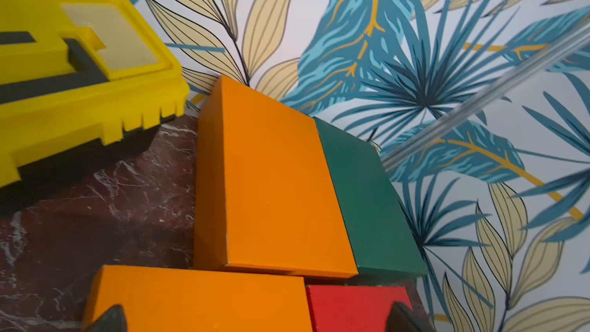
Operator: how far is the yellow plastic toolbox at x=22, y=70 away from the gripper tips
Round it.
Robot: 29 cm
Operator: Which one is closer to the fingertips here, the red box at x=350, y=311 or the orange shoebox at x=269, y=221?
Robot: the orange shoebox
